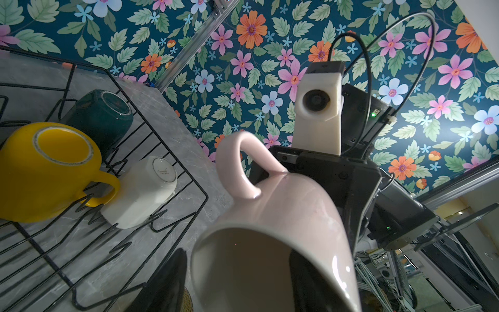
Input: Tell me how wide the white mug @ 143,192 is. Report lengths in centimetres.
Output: 7.6 cm.
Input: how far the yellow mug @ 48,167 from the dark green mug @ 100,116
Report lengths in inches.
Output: 4.1 in.
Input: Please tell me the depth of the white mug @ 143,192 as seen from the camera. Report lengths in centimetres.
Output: 26.5 cm.
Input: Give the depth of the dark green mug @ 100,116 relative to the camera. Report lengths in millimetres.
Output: 264 mm.
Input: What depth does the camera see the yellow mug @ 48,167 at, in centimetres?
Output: 18.5 cm.
